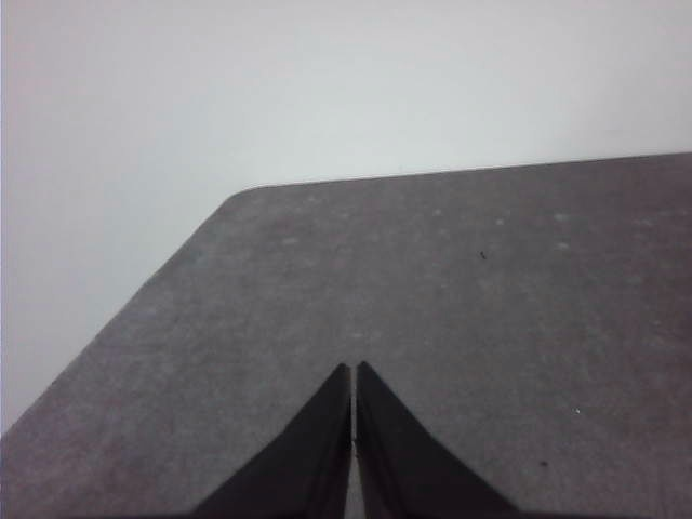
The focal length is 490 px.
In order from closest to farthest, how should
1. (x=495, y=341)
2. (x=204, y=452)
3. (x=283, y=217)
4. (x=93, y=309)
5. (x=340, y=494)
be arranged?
(x=340, y=494), (x=204, y=452), (x=495, y=341), (x=283, y=217), (x=93, y=309)

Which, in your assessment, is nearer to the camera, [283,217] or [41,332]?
[283,217]

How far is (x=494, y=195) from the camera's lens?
2.019 ft

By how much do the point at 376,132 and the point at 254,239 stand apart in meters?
0.251

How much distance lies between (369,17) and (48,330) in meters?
0.744

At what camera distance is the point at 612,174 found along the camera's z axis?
63.2 centimetres

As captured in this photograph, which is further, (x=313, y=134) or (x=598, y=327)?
(x=313, y=134)

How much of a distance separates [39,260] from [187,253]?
41.3 cm

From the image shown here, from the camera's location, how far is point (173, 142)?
2.378 feet

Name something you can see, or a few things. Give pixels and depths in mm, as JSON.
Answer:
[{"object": "desk", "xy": [487, 293], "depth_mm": 416}]

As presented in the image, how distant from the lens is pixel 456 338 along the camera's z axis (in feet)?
1.198

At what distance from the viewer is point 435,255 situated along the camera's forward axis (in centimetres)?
48.8

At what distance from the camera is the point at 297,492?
0.071m

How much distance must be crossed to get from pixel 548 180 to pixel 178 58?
52.5 centimetres

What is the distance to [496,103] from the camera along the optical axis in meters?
0.675

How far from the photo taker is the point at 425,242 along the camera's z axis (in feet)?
1.692

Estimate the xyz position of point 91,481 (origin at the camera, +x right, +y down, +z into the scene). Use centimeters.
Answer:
(-15.2, 12.8, 28.4)

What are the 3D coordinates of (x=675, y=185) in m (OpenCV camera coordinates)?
(0.378, -0.088, 0.581)
